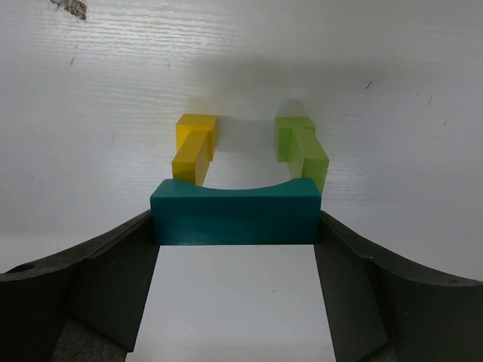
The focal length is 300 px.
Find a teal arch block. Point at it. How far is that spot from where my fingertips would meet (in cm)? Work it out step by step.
Where the fingertips would meet: at (236, 216), depth ≈ 14.9 cm
Teal arch block: at (281, 214), depth ≈ 13.1 cm
Ahead = object depth − fingertip depth = 13.1 − 14.9 = -1.8 cm
Right of the fingertips ≈ 2.0 cm
Down from the fingertips ≈ -0.3 cm
Straight-line distance = √(ahead² + right² + down²) = √((-1.8)² + 2.0² + (-0.3)²) = 2.7 cm
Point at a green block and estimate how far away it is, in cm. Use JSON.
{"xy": [284, 124], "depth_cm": 20.3}
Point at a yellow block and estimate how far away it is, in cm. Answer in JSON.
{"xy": [189, 124], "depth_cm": 19.7}
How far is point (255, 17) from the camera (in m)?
0.18
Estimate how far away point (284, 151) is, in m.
0.20
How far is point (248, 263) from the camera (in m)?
0.28
